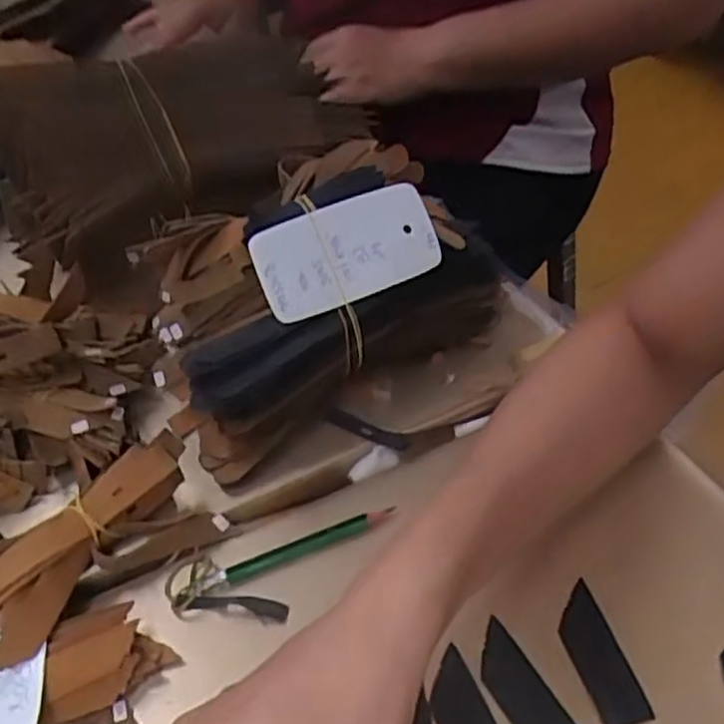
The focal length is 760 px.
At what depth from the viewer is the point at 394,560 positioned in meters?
0.278

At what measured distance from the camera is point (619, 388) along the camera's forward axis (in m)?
0.355

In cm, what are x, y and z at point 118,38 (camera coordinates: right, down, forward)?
(-29.8, -39.6, 92.7)

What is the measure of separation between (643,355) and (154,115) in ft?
1.249

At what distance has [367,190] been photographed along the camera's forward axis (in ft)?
1.400

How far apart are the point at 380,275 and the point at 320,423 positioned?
91mm

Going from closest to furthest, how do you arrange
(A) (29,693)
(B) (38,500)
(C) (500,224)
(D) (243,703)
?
(D) (243,703) < (A) (29,693) < (B) (38,500) < (C) (500,224)

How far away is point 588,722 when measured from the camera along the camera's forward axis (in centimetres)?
31.5

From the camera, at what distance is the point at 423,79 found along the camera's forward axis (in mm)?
711

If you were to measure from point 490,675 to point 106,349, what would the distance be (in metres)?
0.274

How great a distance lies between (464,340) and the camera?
0.477 metres

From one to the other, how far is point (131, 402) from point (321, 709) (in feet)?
0.824

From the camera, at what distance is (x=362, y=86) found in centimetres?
71.7

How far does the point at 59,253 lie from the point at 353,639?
34.5cm

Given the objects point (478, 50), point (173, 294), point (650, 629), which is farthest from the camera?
point (478, 50)

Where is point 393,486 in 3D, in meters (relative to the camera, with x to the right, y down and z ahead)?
(0.017, 0.068, 0.414)

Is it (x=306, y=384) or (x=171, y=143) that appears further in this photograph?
(x=171, y=143)

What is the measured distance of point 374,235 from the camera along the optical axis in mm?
423

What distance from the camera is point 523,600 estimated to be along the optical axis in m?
0.356

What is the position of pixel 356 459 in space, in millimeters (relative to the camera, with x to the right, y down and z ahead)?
(-3, 54, 422)

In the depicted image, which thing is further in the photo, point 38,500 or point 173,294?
point 173,294

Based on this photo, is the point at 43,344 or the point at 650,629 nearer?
the point at 650,629

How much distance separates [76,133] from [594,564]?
43.0 cm
